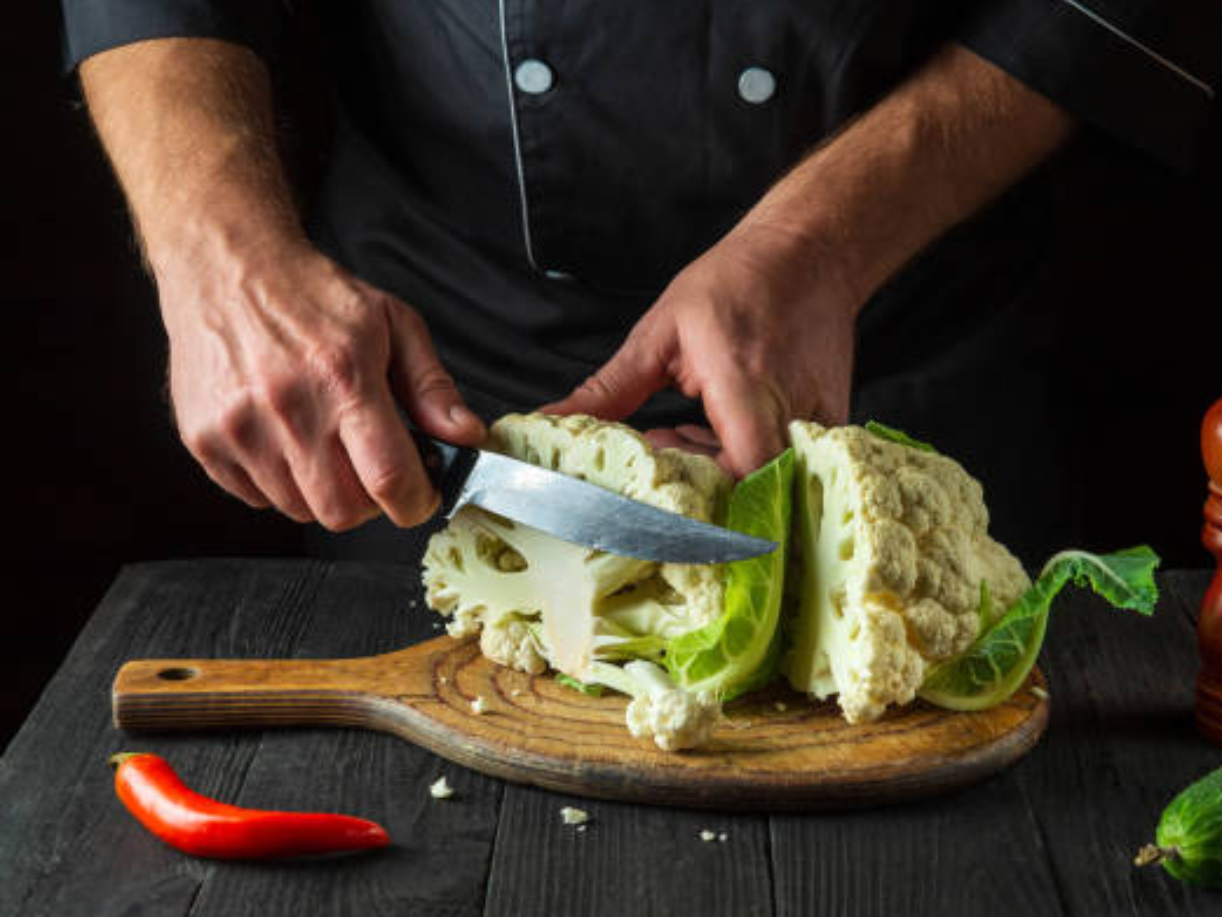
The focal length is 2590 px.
Compared to the red chili pepper at <228, 819>, how much farther from the lens is the spot at pixel <559, 364> (metres)?
=> 0.416 m more distance.
Compared to the wooden cutting board at <592, 730>, how much farther from the lens is the spot at pixel <1075, 76> (metres)?
=> 0.206 m more distance.
How much distance separates the camera from the cauliflower at <620, 592> (metres)?
=> That's 1.166 m.
The knife — depth (metres)?
=> It's about 1.130 m away.
Find the depth of the spot at pixel <388, 477>. In metres, please.
=> It's 1.152 m away.
